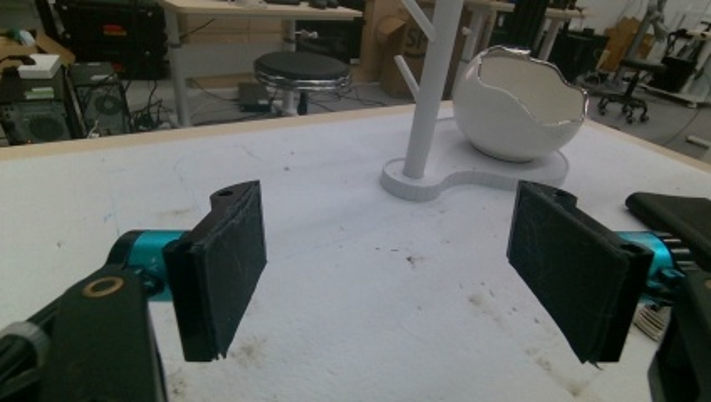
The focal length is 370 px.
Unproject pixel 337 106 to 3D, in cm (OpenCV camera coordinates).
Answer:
(-11.8, -62.4, 239.5)

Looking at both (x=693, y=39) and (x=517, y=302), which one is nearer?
(x=517, y=302)

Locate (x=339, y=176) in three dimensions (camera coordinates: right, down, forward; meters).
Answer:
(-0.016, -0.023, 0.351)

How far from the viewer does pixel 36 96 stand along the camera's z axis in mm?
1143

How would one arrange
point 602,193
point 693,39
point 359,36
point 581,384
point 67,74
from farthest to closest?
point 693,39 → point 359,36 → point 67,74 → point 602,193 → point 581,384

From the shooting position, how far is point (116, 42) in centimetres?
218.5

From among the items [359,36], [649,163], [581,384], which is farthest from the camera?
[359,36]

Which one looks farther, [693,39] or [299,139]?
[693,39]

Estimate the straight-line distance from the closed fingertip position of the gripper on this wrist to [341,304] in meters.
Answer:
0.123

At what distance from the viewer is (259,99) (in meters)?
2.209

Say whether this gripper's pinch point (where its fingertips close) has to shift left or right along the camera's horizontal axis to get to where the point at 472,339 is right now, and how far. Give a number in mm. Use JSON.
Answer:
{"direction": "right", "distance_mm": 58}

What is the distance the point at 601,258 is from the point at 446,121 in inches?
17.05

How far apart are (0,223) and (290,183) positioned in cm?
20.3

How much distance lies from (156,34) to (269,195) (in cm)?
243.0

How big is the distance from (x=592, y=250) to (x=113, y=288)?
90 millimetres

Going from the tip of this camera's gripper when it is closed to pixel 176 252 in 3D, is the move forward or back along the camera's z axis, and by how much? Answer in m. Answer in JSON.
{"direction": "back", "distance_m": 0.045}

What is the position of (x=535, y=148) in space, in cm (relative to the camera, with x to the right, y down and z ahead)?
(18.2, -5.3, 36.7)

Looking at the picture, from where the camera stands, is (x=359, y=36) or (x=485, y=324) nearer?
(x=485, y=324)

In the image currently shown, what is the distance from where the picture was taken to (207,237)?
2.83 inches

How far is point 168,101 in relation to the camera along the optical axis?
201.8 cm

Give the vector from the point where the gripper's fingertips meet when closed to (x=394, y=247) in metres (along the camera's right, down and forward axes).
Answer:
(0.020, 0.027, 0.158)

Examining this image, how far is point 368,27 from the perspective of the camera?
2715 mm

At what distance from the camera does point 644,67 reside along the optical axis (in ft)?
9.372

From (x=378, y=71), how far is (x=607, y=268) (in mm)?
3037

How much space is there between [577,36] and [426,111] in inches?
148.83

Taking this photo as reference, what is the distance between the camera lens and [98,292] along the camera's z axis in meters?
0.061

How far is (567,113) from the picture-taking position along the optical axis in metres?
0.395
